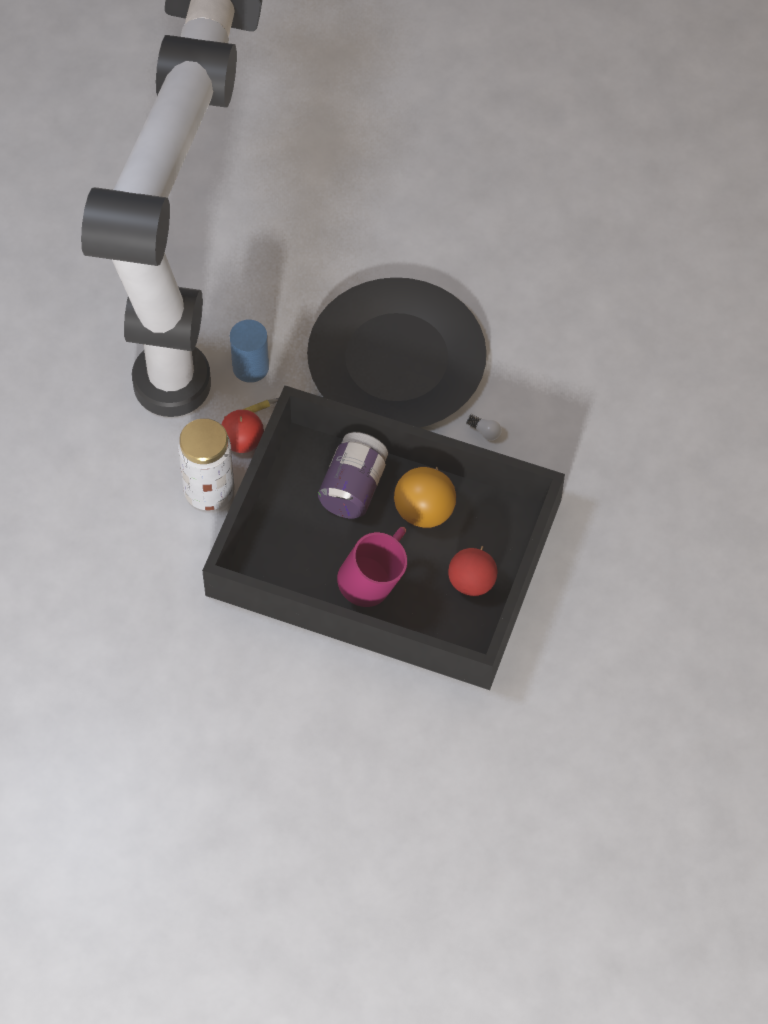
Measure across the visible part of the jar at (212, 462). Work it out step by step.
Actual size: about 6.7 cm
Endpoints: (180, 466), (231, 461)
Size in pixels = sqrt((231 - 180)^2 + (466 - 461)^2) = 51 px
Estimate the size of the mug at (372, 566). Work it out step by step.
Actual size: about 12.0 cm
Endpoints: (348, 600), (403, 527)
Size in pixels = sqrt((403 - 348)^2 + (600 - 527)^2) = 91 px
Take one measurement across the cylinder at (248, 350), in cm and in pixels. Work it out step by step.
Actual size: about 4.9 cm
Endpoints: (231, 352), (267, 349)
Size in pixels = sqrt((267 - 231)^2 + (352 - 349)^2) = 36 px
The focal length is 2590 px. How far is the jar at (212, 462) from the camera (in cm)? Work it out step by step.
Distance = focal length * actual size / size in pixels = 2590 * 6.7 / 51 = 340.3 cm
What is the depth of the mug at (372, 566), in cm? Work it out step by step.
Distance = focal length * actual size / size in pixels = 2590 * 12.0 / 91 = 341.5 cm
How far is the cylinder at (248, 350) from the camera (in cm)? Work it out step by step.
Distance = focal length * actual size / size in pixels = 2590 * 4.9 / 36 = 352.5 cm
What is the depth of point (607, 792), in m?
3.31
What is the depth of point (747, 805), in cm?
330.4
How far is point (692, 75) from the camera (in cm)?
385.2
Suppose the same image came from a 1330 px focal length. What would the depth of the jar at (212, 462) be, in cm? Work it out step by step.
Distance = focal length * actual size / size in pixels = 1330 * 6.7 / 51 = 174.7 cm
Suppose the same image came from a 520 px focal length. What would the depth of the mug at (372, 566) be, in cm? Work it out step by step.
Distance = focal length * actual size / size in pixels = 520 * 12.0 / 91 = 68.6 cm
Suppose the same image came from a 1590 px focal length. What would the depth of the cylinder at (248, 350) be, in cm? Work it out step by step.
Distance = focal length * actual size / size in pixels = 1590 * 4.9 / 36 = 216.4 cm
